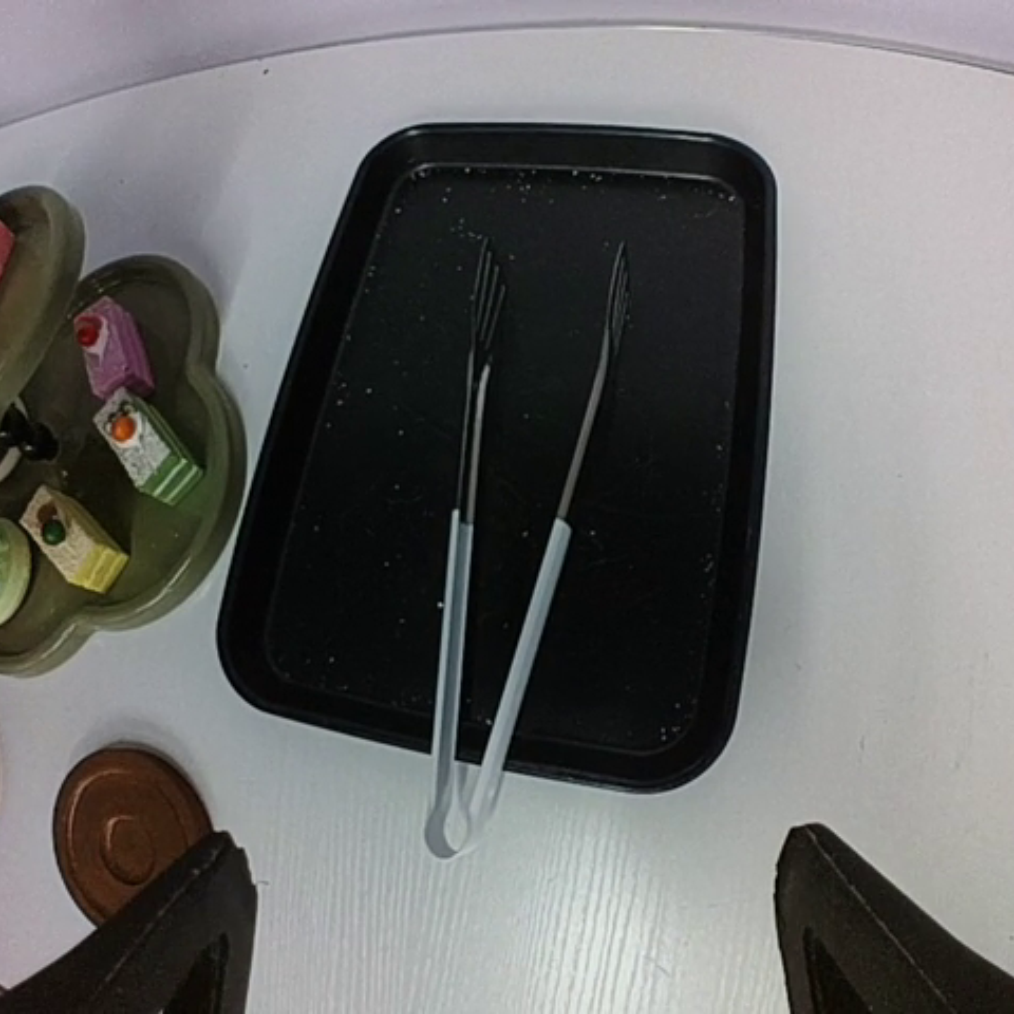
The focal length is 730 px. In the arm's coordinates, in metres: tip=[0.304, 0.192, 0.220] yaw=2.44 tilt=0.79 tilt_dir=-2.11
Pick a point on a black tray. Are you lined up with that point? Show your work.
Black tray: pixel (330, 613)
Where the gripper would land if lowered straight down: (598, 783)
Gap right in the picture ≈ -0.128 m
Gap up in the picture ≈ 0.080 m
Picture right, in the arm's axes = (cos(yaw), sin(yaw)) = (cos(2.44), sin(2.44)) = (-0.764, 0.645)
Picture up, in the arm's axes = (-sin(yaw), cos(yaw)) = (-0.645, -0.764)
Move = gap right × picture right + gap up × picture up = -0.128 × (-0.764, 0.645) + 0.080 × (-0.645, -0.764) = (0.046, -0.144) m
New position = tip + move = (0.304, 0.192) + (0.046, -0.144) = (0.350, 0.048) m
Distance to move = √(0.046² + (-0.144)²) = 0.151 m
Lined up (within 0.02 m)? 0.151 ≥ 0.02, so no
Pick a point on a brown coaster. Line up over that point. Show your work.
Brown coaster: pixel (127, 812)
Where the gripper would land if lowered straight down: (598, 783)
Gap right in the picture ≈ -0.249 m
Gap up in the picture ≈ -0.028 m
Picture right, in the arm's axes = (cos(yaw), sin(yaw)) = (cos(2.44), sin(2.44)) = (-0.764, 0.645)
Picture up, in the arm's axes = (-sin(yaw), cos(yaw)) = (-0.645, -0.764)
Move = gap right × picture right + gap up × picture up = -0.249 × (-0.764, 0.645) + (-0.028) × (-0.645, -0.764) = (0.208, -0.139) m
New position = tip + move = (0.304, 0.192) + (0.208, -0.139) = (0.512, 0.053) m
Distance to move = √(0.208² + (-0.139)²) = 0.250 m
Lined up already (within 0.02 m)? 0.250 ≥ 0.02, so no
